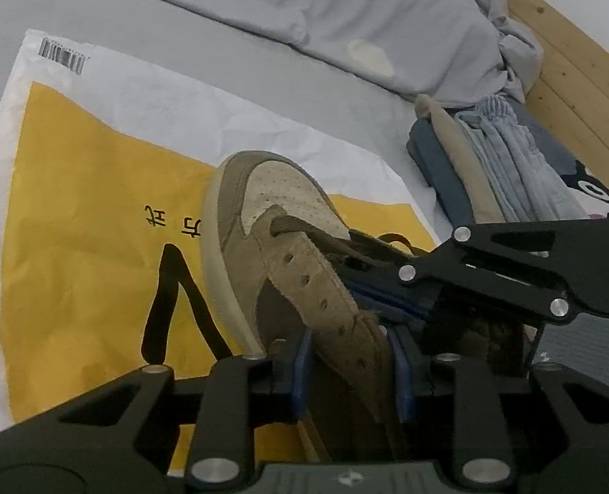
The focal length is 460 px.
Quick one: pixel (372, 23) nearer the lens than pixel (119, 146)?
Answer: nope
depth from camera for pixel (109, 446)
Roughly is fine.
Answer: 0.07 meters
Compute the depth of pixel (146, 242) in camera coordinates. Roughly is fine.
Answer: 0.23 meters
Say the depth of pixel (109, 56). Roughly is fine.
Answer: 0.27 meters
Give me the depth of pixel (196, 360). Roughly is fine.
Answer: 0.21 meters
